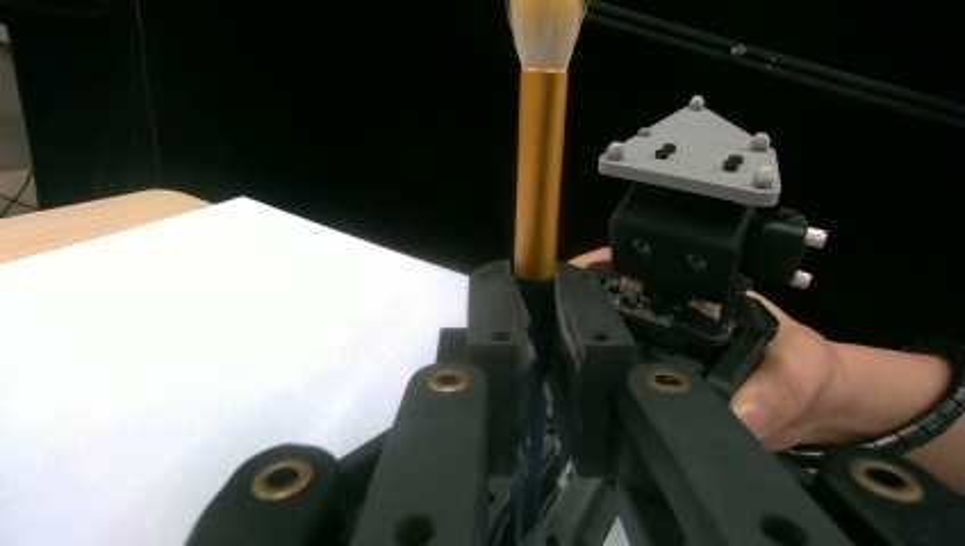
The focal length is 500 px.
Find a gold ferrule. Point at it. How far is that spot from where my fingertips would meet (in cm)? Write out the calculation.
Where the fingertips would meet: at (525, 305), depth ~ 11.4 cm
Gold ferrule: at (540, 80), depth ~ 8.9 cm
Ahead = object depth - fingertip depth = 8.9 - 11.4 = -2.5 cm
Right of the fingertips ~ 0.1 cm
Down from the fingertips ~ -4.2 cm
Straight-line distance = sqrt(ahead**2 + right**2 + down**2) = sqrt((-2.5)**2 + 0.1**2 + (-4.2)**2) = 4.9 cm
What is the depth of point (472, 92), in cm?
110.5
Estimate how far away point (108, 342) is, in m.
0.290
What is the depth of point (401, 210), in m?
1.247
